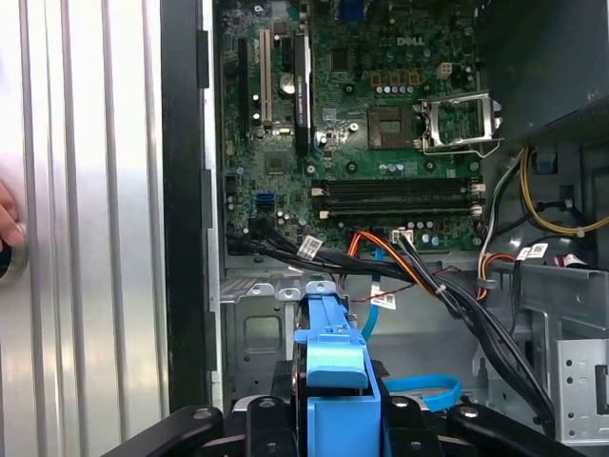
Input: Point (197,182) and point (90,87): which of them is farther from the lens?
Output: Point (90,87).
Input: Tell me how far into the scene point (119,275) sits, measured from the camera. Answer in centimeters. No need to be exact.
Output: Roughly 37 cm.
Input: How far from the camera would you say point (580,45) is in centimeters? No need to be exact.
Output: Roughly 25 cm.
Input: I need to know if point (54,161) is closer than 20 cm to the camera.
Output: No.
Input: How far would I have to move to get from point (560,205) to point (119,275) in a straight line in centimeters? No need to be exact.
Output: Roughly 44 cm.
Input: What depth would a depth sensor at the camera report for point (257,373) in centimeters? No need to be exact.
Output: Roughly 37 cm.
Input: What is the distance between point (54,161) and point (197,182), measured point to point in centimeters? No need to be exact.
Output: Roughly 26 cm.
